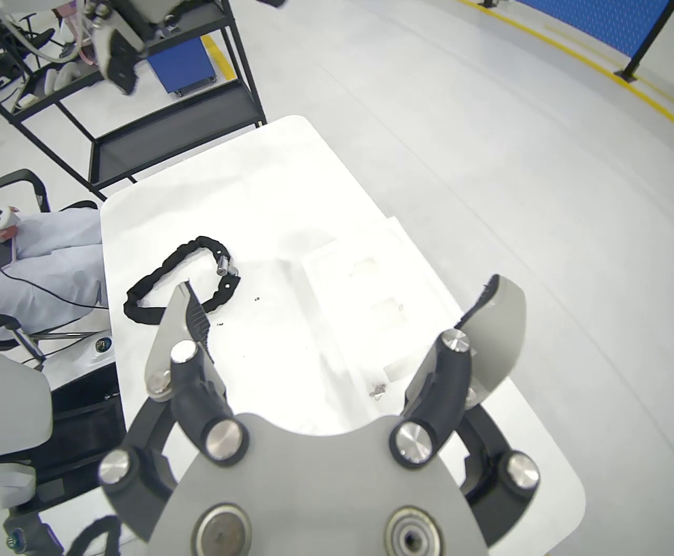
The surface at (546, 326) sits 94.9 cm from the camera.
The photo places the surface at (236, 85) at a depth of 120.5 cm.
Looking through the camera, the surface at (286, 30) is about 235.7 cm away.
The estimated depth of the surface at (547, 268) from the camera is 105.1 cm.
